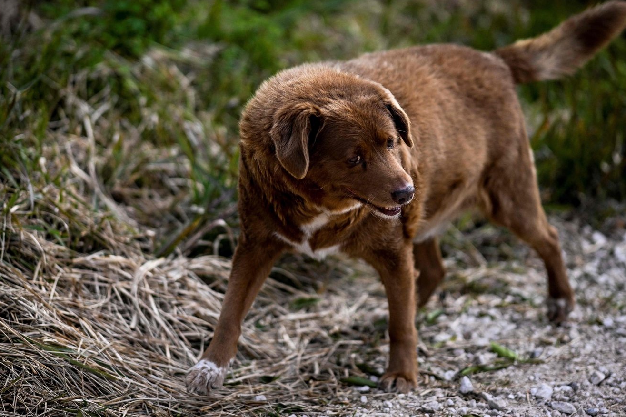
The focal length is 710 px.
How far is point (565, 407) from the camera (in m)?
3.457
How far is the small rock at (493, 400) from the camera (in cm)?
352.0
